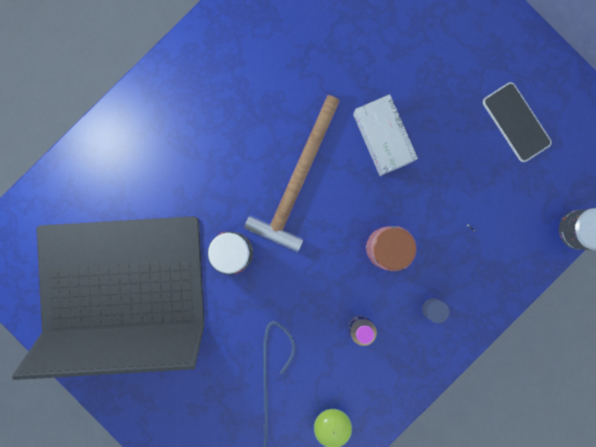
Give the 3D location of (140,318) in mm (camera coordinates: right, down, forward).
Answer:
(-295, 177, 1639)

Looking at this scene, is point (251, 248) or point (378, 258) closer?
point (378, 258)

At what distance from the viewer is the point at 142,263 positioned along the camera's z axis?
1.642m

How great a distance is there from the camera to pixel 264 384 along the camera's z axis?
1644 mm

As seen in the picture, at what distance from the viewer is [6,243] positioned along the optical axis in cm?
165.5

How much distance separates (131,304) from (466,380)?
103.5cm

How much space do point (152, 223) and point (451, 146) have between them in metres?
0.582

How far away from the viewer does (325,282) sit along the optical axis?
65.07 inches

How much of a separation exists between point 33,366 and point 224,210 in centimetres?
44.1

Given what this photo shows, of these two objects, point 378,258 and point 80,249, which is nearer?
point 378,258

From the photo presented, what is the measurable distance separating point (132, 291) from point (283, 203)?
32.7 centimetres

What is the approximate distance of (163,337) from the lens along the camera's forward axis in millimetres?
1582

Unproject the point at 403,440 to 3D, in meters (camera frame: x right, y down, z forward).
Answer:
(0.277, 0.568, 2.299)

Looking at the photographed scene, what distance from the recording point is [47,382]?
2.302 meters

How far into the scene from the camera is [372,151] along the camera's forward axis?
5.298ft

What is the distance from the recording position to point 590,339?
7.555 feet

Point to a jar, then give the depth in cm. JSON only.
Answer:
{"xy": [391, 248], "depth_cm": 151.6}

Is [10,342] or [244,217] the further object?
[10,342]
